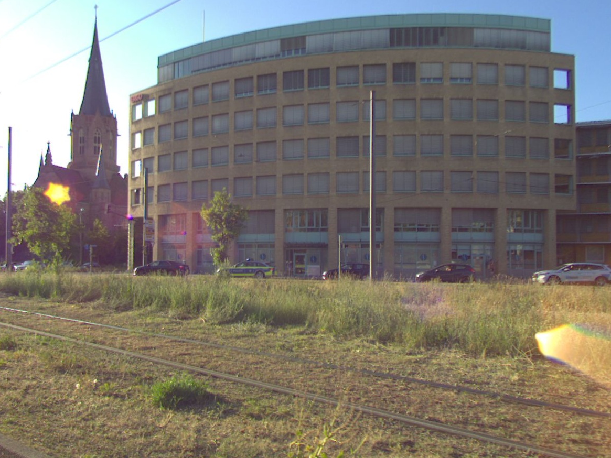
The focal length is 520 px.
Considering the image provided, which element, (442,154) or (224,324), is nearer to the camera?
(224,324)

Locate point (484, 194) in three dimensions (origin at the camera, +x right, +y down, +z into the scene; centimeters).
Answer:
(1733, -322, 5407)

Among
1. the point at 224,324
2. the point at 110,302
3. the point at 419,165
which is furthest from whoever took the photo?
the point at 419,165

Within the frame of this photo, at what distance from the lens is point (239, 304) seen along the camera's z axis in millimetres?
11292

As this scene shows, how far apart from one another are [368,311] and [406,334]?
68.1 inches

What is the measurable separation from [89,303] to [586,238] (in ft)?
194

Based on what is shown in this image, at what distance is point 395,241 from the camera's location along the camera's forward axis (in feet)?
175

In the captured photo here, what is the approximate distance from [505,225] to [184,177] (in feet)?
111

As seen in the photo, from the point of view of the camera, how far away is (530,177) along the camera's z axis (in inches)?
2188

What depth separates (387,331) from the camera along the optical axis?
9.15 meters

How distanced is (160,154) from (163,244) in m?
10.4

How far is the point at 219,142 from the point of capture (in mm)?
56903

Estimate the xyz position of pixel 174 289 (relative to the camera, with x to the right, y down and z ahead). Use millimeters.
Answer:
(-3361, 1517, 13105)

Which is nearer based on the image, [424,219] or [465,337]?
[465,337]

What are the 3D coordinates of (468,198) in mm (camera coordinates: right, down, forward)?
(15707, -2821, 53734)

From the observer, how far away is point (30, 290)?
17.2 metres

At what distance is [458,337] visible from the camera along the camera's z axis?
8.74 m

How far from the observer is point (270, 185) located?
54911 millimetres

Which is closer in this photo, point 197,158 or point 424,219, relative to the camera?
point 424,219

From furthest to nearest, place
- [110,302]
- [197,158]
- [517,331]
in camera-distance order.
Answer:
[197,158] > [110,302] > [517,331]

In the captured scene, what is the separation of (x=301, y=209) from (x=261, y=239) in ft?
17.5

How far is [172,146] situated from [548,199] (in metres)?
40.1

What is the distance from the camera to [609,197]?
200 ft
